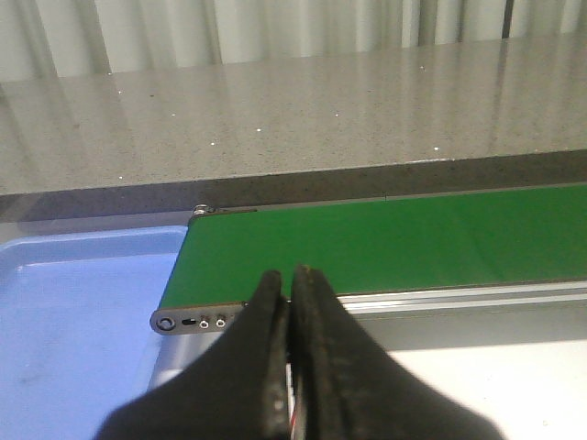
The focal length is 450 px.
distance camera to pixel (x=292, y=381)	11 cm
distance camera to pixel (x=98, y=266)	57 cm
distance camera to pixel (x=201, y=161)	59 cm
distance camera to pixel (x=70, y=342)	45 cm
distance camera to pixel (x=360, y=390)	7 cm
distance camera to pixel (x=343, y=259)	42 cm
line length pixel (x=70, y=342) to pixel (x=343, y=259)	28 cm
